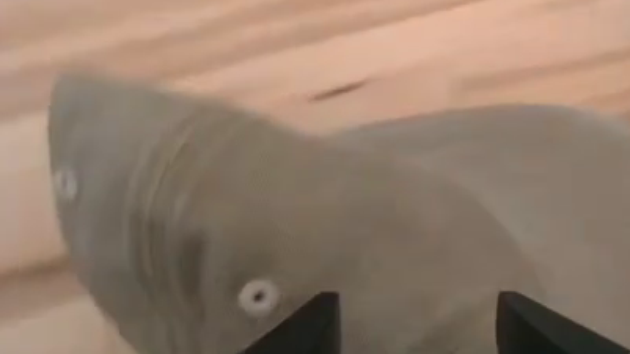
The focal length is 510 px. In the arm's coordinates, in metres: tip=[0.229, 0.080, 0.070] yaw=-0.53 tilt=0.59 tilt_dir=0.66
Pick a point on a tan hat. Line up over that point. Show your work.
Tan hat: at (519, 211)
Going straight down, the gripper lands at: (351, 324)
Offset right in the picture ≈ 0.064 m
Offset up in the picture ≈ 0.043 m
Picture right, in the arm's axes = (cos(yaw), sin(yaw)) = (cos(-0.53), sin(-0.53)) = (0.863, -0.506)
Picture up, in the arm's axes = (-sin(yaw), cos(yaw)) = (0.506, 0.863)
Move = offset right * picture right + offset up * picture up = 0.064 * (0.863, -0.506) + 0.043 * (0.506, 0.863) = (0.077, 0.005) m
New position = tip + move = (0.229, 0.080) + (0.077, 0.005) = (0.306, 0.085) m
Length of the move = sqrt(0.077^2 + 0.005^2) = 0.077 m
Lined up before moving (within 0.02 m)? 0.077 >= 0.02, so no
